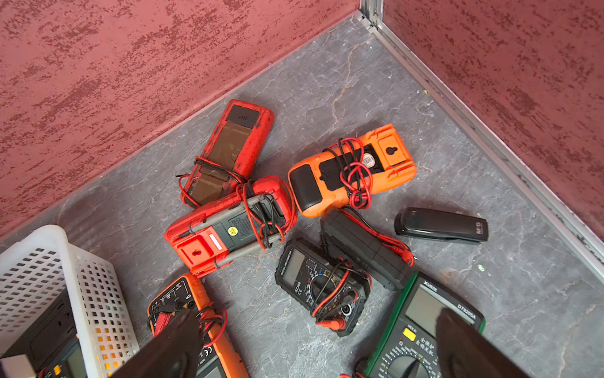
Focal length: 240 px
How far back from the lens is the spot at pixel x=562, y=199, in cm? 33.5 centimeters
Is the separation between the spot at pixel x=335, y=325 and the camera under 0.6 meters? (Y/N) Y
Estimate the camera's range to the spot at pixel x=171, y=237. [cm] 32.5 centimeters
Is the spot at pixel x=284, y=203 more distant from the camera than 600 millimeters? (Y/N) N
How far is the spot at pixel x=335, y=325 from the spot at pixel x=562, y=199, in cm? 37.1 centimeters
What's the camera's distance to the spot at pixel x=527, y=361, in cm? 26.3 centimeters
